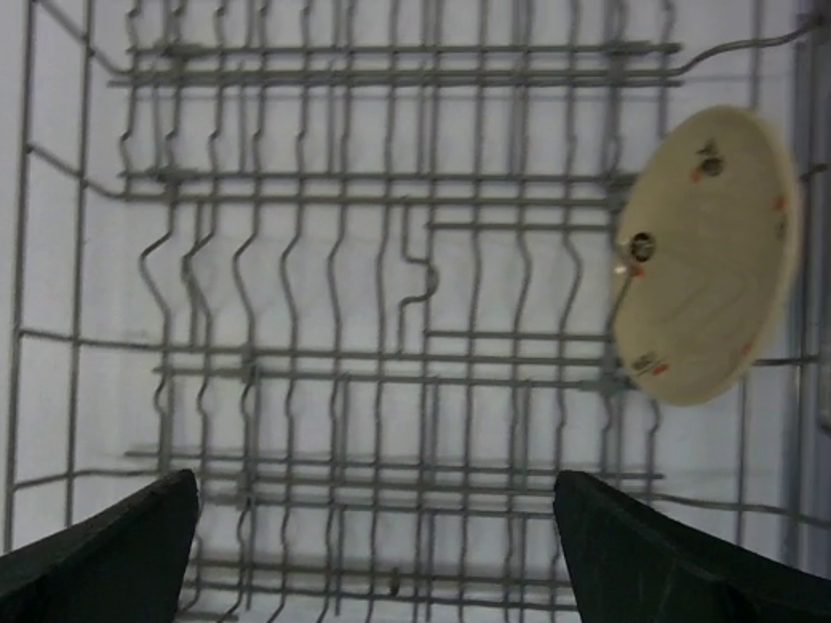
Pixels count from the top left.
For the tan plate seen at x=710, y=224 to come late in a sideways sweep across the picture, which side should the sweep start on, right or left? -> left
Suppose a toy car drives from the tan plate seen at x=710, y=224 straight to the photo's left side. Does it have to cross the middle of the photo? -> yes
